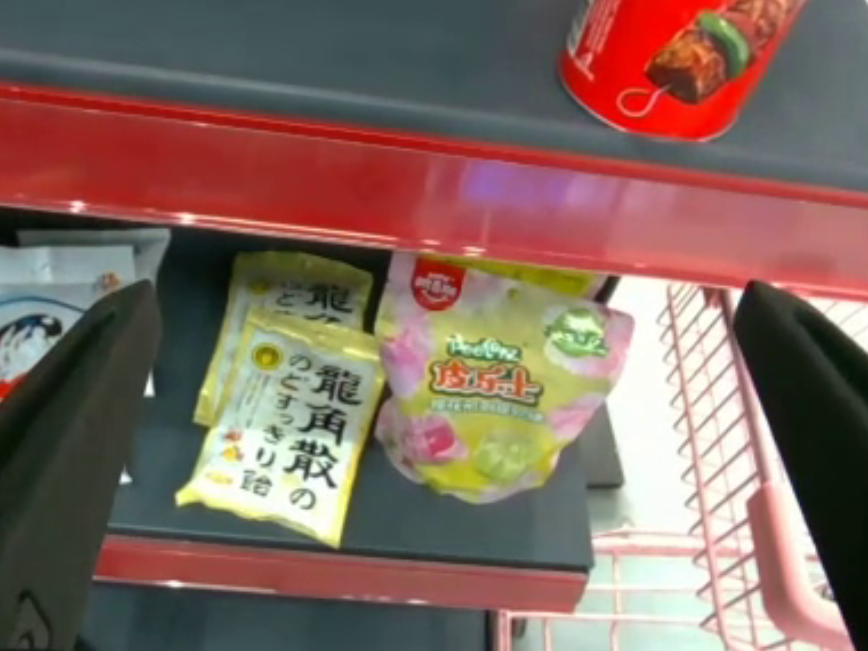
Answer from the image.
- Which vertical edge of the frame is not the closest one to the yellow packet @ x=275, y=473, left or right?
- right
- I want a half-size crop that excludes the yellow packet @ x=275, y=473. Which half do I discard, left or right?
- left
